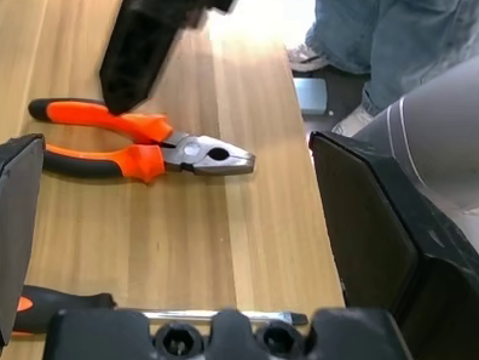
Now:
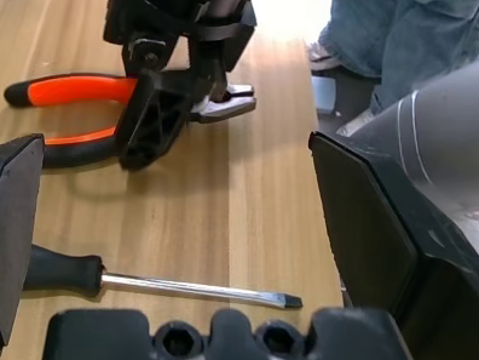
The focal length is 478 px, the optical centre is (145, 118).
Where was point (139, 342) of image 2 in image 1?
on the gripper
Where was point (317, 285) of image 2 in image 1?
[322, 302]
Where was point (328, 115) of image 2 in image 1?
[321, 115]
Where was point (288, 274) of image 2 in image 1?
[292, 293]
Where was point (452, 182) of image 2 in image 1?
[446, 183]
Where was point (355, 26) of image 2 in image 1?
[341, 25]
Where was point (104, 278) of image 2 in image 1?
hidden
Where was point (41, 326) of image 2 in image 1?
out of view
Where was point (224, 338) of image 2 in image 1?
on the gripper
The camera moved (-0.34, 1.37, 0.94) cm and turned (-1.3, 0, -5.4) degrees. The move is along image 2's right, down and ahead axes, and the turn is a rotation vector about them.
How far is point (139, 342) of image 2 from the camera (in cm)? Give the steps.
Same point in image 1: it moves with the camera, so can't triangulate
Depth ≈ 6.1 cm
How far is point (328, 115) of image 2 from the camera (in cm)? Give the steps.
Same point in image 1: (321, 115)
Lens distortion: small
With the camera's turn undone = (321, 115) rotated by (1.3, 0, 5.4) degrees = (321, 121)
Parallax in x = 321 - 328 = -7 px, too small to triangulate
Depth ≈ 97.2 cm
